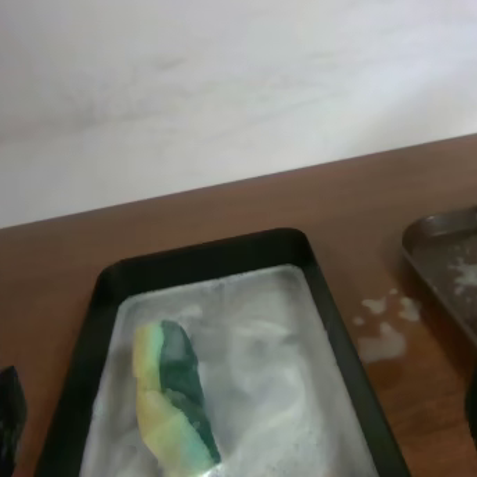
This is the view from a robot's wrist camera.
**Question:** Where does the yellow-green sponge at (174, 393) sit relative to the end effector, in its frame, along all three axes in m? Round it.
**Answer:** Left by 0.04 meters / down by 0.13 meters / forward by 0.12 meters

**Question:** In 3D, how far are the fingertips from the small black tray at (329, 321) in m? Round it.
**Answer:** Approximately 0.25 meters

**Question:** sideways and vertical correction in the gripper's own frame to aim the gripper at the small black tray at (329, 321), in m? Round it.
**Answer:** Right by 0.06 meters / down by 0.14 meters

